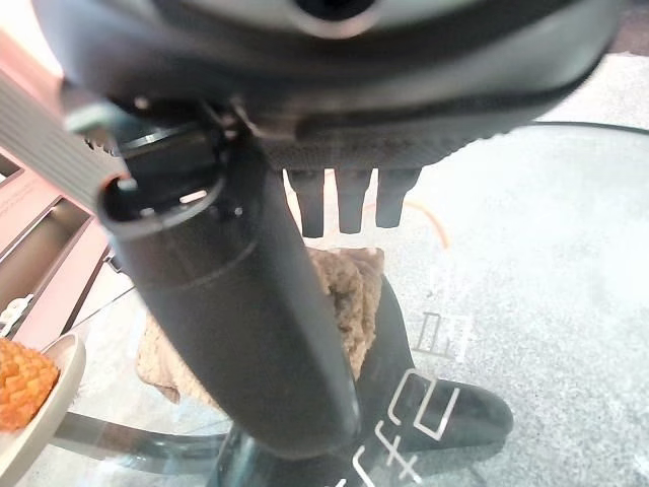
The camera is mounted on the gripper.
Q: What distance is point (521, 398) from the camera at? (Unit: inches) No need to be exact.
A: About 16 inches.
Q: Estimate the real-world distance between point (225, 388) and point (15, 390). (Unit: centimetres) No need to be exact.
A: Around 38 centimetres.
